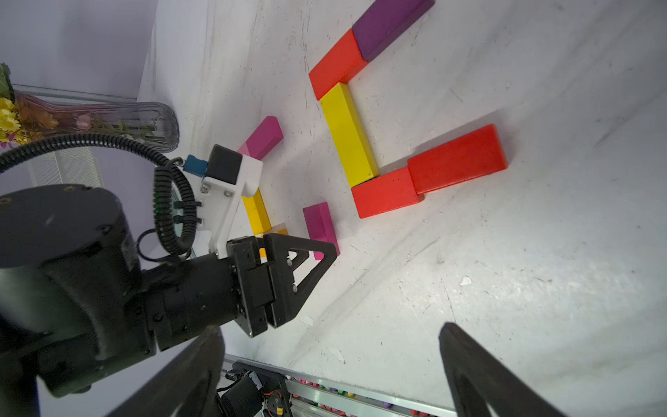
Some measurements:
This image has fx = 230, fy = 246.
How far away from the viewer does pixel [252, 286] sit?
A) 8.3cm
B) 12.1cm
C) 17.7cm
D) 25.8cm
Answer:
C) 17.7cm
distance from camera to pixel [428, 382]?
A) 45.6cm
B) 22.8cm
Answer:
B) 22.8cm
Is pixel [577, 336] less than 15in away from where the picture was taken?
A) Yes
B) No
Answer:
A) Yes
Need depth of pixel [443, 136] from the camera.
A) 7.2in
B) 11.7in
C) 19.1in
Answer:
A) 7.2in
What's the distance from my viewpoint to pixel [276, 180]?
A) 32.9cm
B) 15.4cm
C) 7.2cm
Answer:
A) 32.9cm
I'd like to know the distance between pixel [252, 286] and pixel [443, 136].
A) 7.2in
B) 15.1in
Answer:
A) 7.2in
